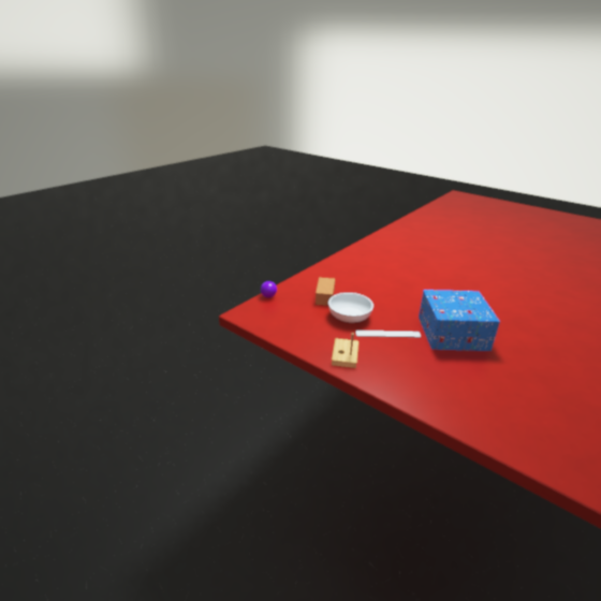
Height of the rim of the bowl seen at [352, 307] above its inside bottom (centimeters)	3
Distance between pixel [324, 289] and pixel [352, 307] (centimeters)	9
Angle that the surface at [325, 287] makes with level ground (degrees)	0
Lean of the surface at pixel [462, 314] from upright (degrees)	89
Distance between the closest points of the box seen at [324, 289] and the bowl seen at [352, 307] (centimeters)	1
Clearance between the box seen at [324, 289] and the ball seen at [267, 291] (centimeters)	11
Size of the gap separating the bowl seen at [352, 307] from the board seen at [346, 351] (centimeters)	7
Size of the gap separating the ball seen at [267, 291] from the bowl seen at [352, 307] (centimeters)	15
